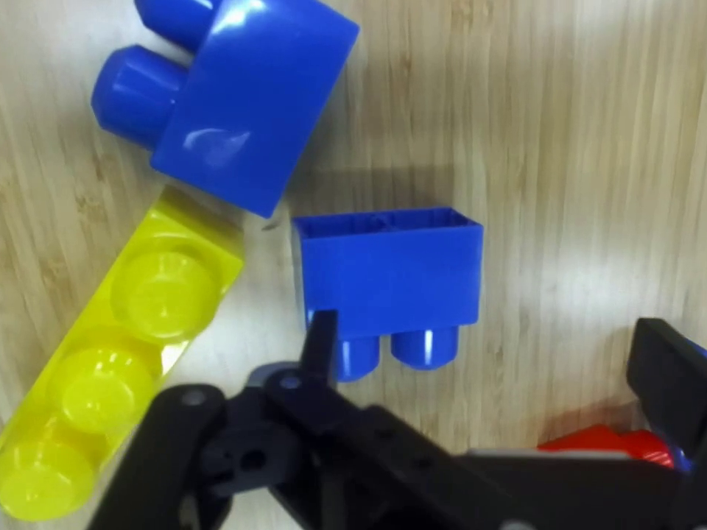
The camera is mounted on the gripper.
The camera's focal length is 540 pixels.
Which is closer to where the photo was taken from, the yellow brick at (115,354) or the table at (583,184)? The yellow brick.
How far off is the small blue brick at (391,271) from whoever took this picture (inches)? Roughly 6.9 inches.
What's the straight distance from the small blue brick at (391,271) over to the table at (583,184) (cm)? Roughly 10.2 centimeters.
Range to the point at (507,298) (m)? Roughly 0.231 meters.
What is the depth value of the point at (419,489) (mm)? Roughly 77 millimeters.
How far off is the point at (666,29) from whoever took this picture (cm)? Roughly 20.6 centimeters.
